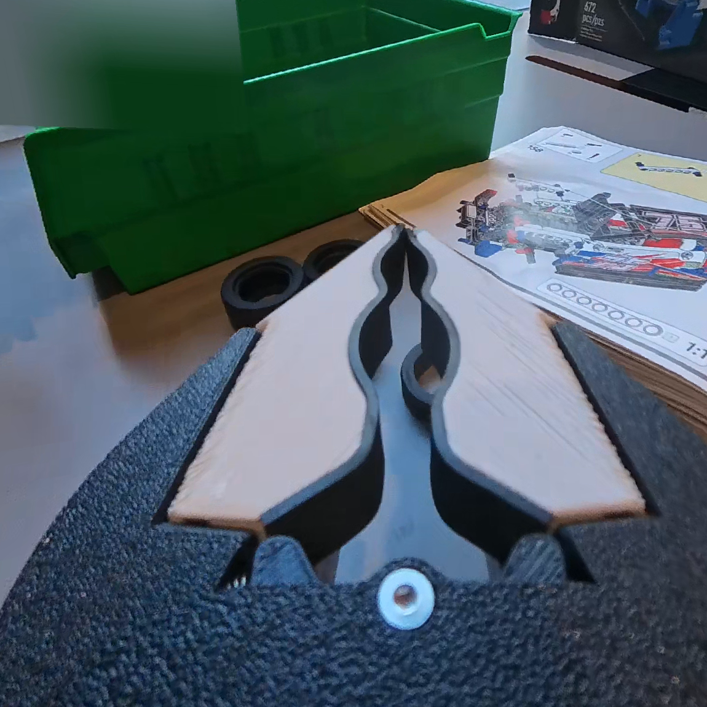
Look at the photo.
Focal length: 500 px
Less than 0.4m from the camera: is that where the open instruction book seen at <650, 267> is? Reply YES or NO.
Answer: YES.
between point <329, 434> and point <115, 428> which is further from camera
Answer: Comparing how far point <329, 434> and point <115, 428> are from the camera, the farther is point <115, 428>.
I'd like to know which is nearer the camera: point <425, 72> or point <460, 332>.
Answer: Of point <425, 72> and point <460, 332>, the shallower in depth is point <460, 332>.
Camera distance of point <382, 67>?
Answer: From the lens, point <382, 67> is about 0.258m away.
